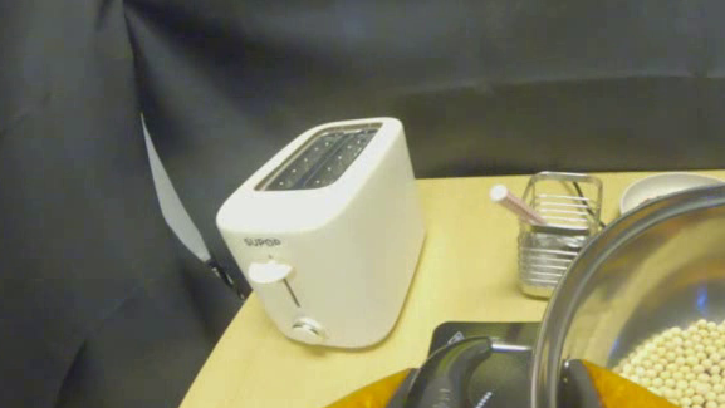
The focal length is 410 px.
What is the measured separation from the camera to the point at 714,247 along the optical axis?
0.516 feet

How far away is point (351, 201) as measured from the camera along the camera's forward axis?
0.325 meters

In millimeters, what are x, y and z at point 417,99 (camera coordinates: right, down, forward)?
(78, -179, 586)

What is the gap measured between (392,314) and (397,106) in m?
0.364

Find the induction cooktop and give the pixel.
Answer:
[499,389]

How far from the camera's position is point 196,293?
72.5 cm

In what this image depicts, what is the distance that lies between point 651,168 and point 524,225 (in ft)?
1.175

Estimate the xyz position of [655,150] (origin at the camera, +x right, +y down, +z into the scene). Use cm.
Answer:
(44.6, -9.8, 49.5)

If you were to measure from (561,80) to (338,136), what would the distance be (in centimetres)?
32.7

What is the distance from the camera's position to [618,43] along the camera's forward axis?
0.433 meters

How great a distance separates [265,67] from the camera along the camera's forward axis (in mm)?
618

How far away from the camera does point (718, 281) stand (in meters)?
0.159

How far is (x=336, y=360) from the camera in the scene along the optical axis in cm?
37.8

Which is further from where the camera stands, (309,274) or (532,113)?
(532,113)

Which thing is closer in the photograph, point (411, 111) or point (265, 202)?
point (265, 202)

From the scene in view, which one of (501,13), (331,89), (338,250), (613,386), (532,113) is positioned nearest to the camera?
(613,386)

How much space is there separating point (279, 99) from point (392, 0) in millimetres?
259

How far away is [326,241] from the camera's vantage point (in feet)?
1.015
